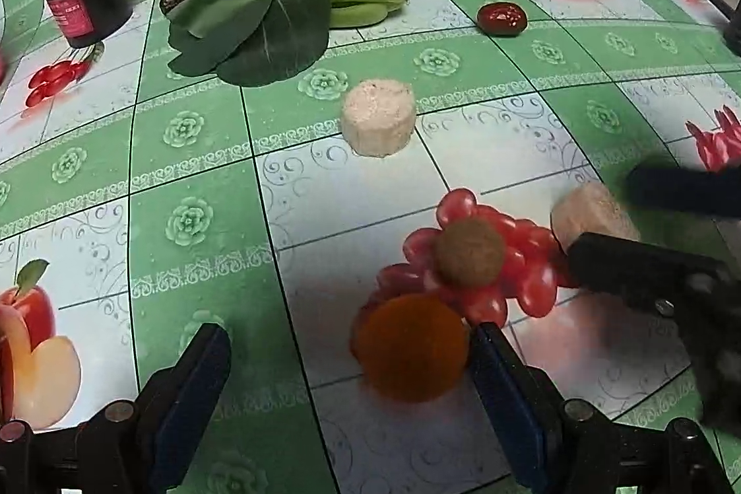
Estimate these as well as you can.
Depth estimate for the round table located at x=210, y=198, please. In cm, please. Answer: That's 15.4cm.
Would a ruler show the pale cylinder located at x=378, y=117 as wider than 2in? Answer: No
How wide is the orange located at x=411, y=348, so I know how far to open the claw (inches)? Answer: Around 1.2in, I'd say.
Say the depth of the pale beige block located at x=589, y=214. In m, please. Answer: Its depth is about 0.120m.
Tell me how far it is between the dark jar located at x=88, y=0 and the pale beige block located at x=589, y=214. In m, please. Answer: My estimate is 0.310m.
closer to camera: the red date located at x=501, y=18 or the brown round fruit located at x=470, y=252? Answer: The brown round fruit.
